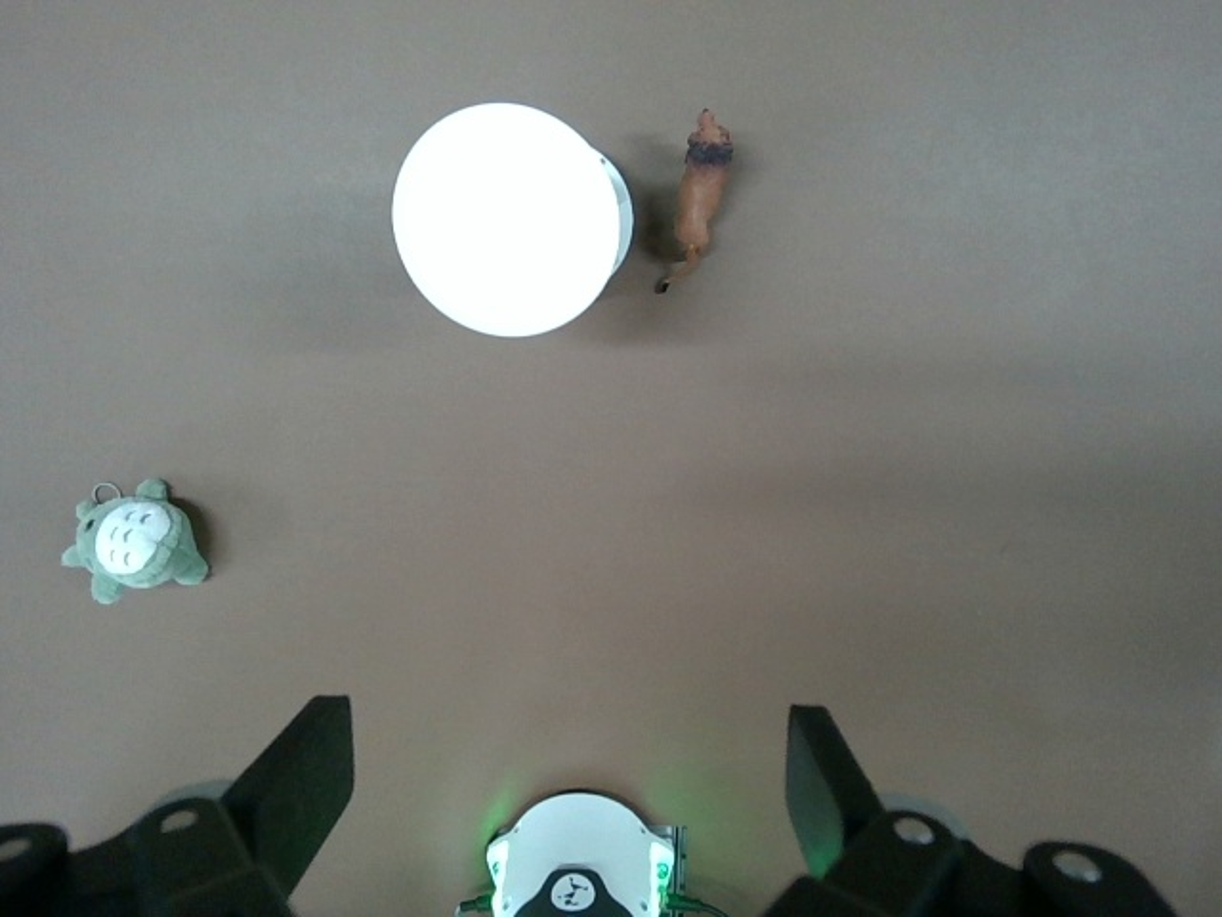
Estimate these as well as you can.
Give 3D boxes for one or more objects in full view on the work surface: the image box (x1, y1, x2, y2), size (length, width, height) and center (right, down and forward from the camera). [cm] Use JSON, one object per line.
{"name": "brown animal figurine", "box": [655, 109, 733, 294], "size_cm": [12.4, 3.2, 7.5], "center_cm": [6.2, -18.5, 55.3]}

